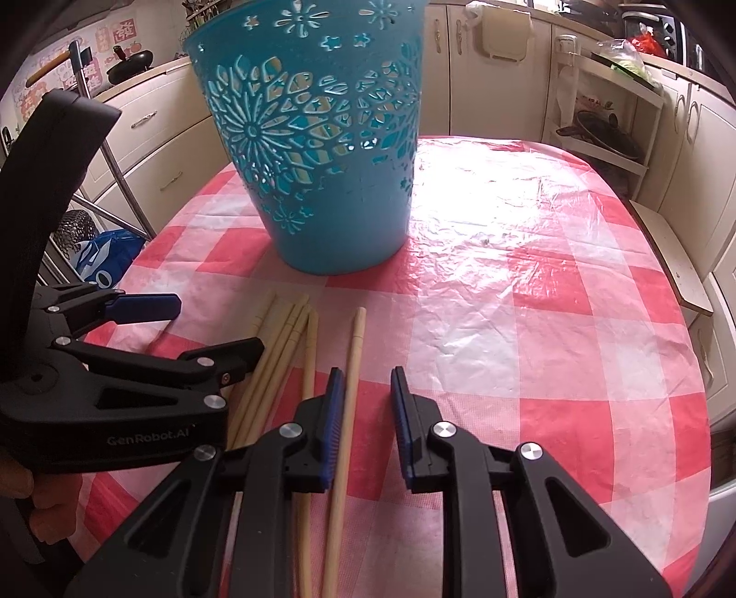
Prompt: What's the 3D distance the spot at pixel 573,172 to the spot at pixel 327,308? Round it.
Response: 12in

Prompt: Tell me the distance from the camera to the spot at pixel 583,273. Round it.
Response: 6in

Prompt: Work out how much farther the spot at pixel 573,172 lies from the camera than the spot at pixel 195,352 does. Round it.
Response: 5in

Prompt: Estimate how far from the lens the spot at pixel 327,308 is. Round it.
Response: 6in

